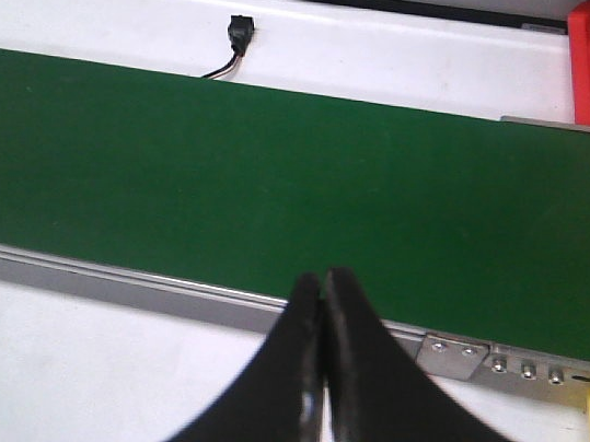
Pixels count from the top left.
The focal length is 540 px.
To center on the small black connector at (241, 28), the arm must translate left.
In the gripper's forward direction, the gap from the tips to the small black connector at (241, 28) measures 410 mm.
